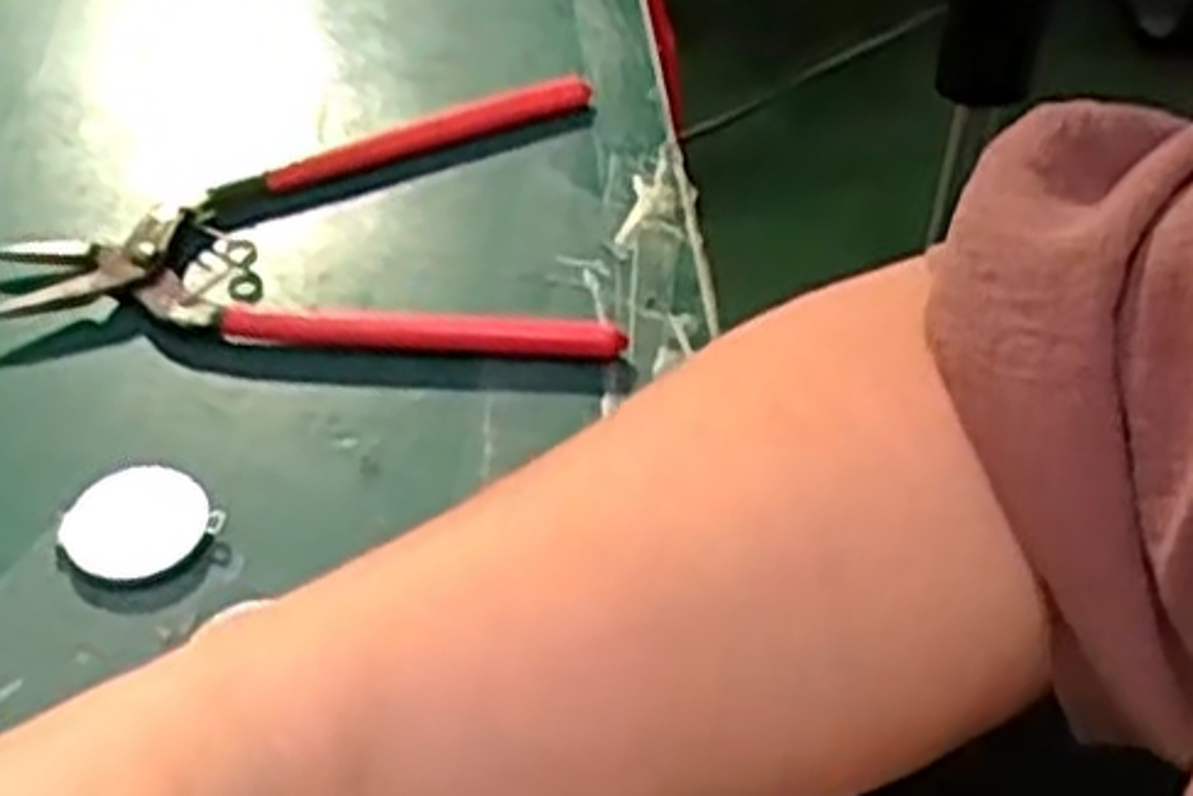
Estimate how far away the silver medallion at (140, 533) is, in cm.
33.9
